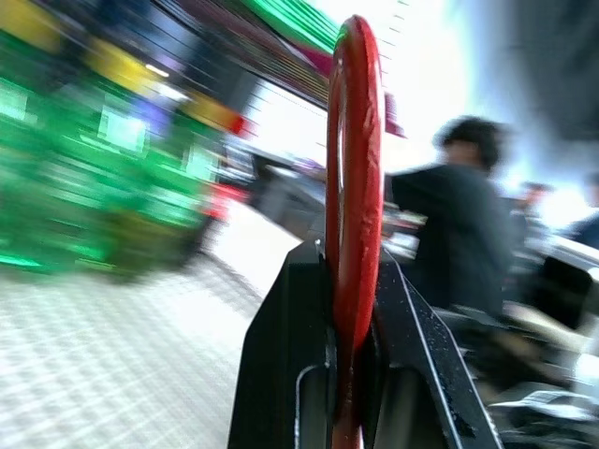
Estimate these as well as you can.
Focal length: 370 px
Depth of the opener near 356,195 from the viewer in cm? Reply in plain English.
About 5.9 cm.
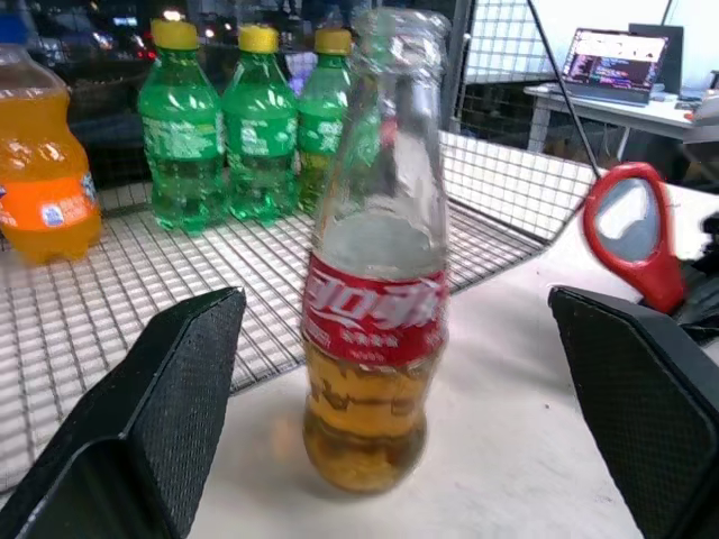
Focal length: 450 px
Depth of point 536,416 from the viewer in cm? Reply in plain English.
About 22.8 cm.
